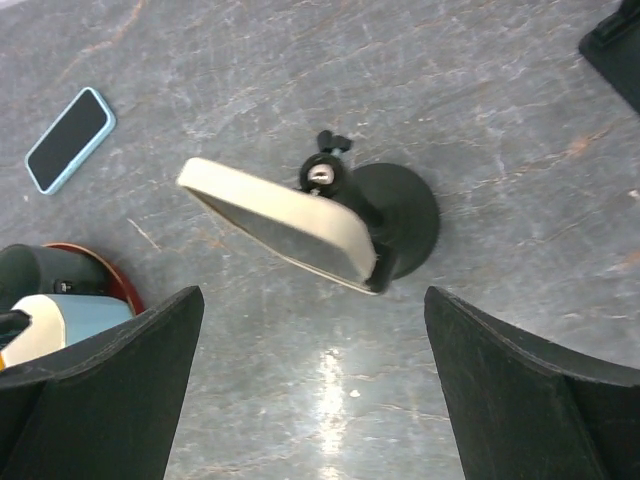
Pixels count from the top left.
Let me know the depth of the black stand seen at [612, 47]. Use cm. Number only.
Answer: 32.0
In which direction and by how much should the end effector translate sideways to align with the black stand seen at [612, 47]? Use cm. Number only. Count right as positive.
Answer: 24.7
